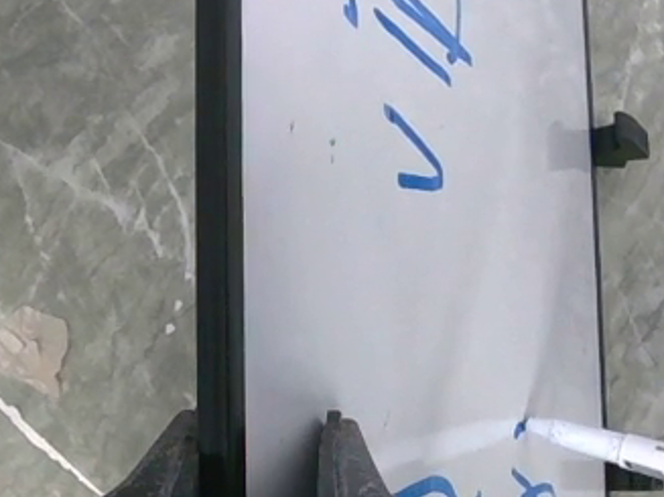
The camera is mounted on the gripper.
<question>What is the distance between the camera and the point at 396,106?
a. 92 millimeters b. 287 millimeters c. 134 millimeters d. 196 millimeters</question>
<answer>d</answer>
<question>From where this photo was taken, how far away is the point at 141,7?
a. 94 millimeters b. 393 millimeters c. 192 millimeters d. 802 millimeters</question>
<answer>b</answer>
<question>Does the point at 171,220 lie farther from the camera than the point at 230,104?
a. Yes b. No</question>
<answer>a</answer>
